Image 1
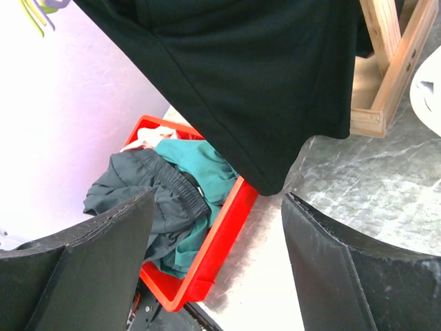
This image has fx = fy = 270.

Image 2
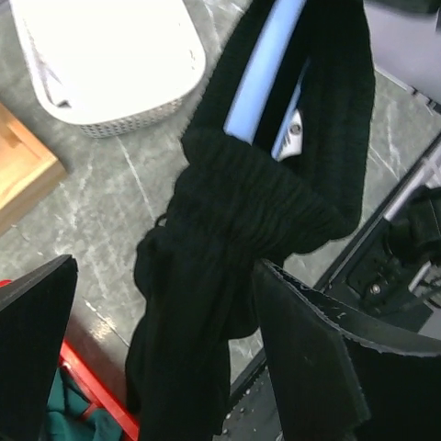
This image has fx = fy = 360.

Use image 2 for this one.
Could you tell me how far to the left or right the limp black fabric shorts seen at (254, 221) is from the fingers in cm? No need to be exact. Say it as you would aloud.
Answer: Right three centimetres
